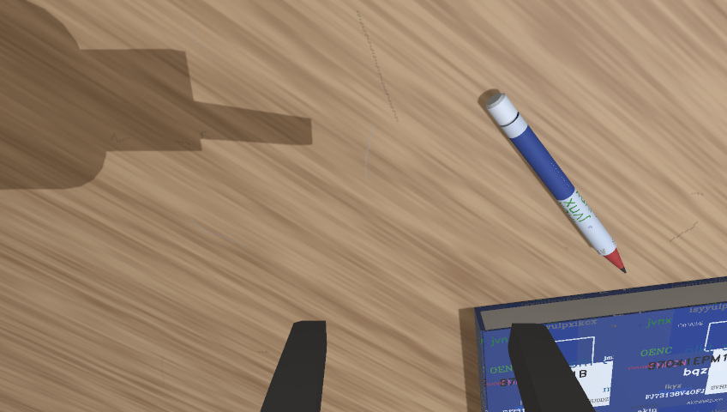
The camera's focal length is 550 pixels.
How far back from the lens is the pen @ (553, 177)? Answer: About 20.2 cm
What distance is there between the pen @ (553, 177) and the spot at pixel (369, 204)? Answer: About 7.0 cm
the depth at the spot at pixel (159, 168)? Answer: About 20.8 cm
Say the depth of the spot at pixel (380, 132). Answer: About 20.1 cm
What is the depth value of the spot at pixel (234, 229)? Answer: About 22.1 cm
What's the camera depth reading for the spot at pixel (540, 171)? Answer: About 20.1 cm
Tell me the distance from the viewpoint to the spot at pixel (369, 204). Answer: About 21.6 cm
Less than 14 cm from the camera: is that where the spot at pixel (471, 200) is? Answer: No
